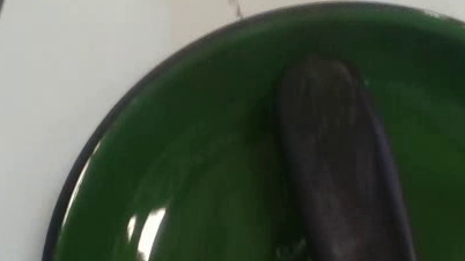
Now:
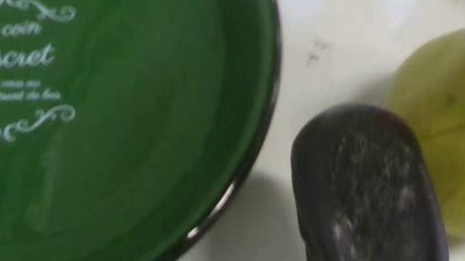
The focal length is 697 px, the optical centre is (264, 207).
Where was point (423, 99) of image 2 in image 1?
out of view
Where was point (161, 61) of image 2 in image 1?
out of view
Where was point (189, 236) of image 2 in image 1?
out of view
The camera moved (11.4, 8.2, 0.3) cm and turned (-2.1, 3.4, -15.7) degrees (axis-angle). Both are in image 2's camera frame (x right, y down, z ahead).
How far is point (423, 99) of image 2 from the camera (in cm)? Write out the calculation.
In image 1: out of view, so can't triangulate
Depth by eye ~ 23.6 cm
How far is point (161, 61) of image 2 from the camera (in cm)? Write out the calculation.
In image 1: out of view, so can't triangulate
Depth by eye ~ 27.8 cm
